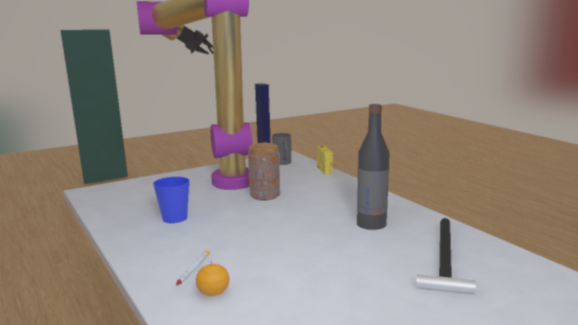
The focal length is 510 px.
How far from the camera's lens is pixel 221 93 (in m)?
1.47

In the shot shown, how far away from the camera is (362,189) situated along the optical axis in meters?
1.21

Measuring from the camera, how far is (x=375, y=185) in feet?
3.93

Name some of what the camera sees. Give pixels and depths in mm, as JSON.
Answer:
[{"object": "mug", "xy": [283, 147], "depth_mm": 1747}, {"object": "jar", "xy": [264, 171], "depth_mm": 1412}, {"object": "box", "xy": [325, 160], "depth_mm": 1637}, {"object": "hammer", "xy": [445, 268], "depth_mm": 983}]

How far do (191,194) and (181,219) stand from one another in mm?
203

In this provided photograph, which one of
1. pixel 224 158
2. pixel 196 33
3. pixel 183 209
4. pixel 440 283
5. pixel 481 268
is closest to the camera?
pixel 440 283

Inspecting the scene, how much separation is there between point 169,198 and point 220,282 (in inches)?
15.44

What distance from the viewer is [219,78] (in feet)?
4.77

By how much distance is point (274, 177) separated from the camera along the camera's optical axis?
142.9cm

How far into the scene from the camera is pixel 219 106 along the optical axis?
58.54 inches

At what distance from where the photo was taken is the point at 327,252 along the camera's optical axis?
112.3 centimetres

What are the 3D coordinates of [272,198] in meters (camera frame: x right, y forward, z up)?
(-0.045, 1.441, -0.101)

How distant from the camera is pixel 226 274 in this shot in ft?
3.16

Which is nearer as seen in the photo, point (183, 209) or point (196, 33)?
point (183, 209)

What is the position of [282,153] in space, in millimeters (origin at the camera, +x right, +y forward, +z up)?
(-21, 1753, 30)

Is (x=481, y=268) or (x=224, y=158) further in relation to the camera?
(x=224, y=158)

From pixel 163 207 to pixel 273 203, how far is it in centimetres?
29.5

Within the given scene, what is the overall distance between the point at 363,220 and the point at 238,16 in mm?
645
